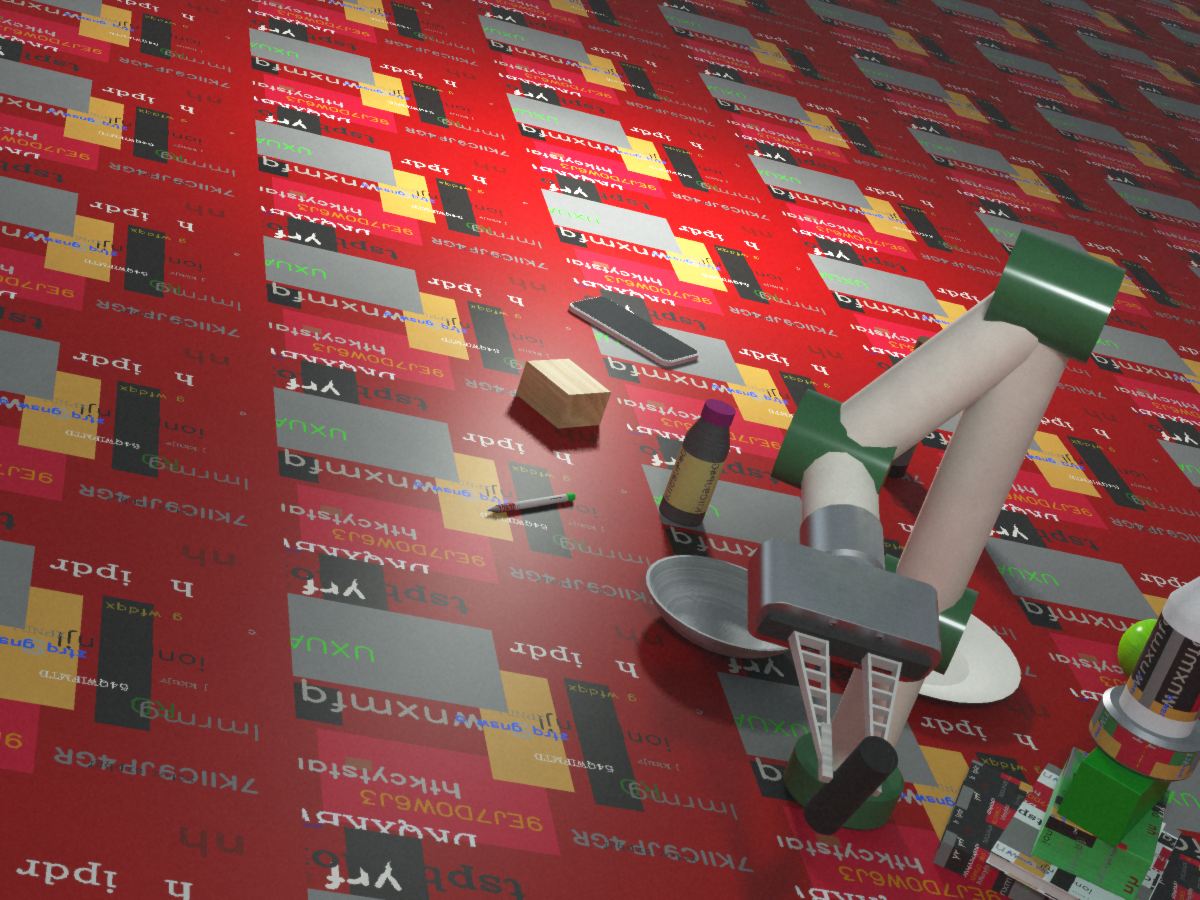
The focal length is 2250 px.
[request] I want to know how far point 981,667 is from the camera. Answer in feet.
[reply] 6.6
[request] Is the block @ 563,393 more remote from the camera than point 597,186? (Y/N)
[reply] N
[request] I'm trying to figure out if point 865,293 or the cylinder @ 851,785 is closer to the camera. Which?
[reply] cylinder @ 851,785
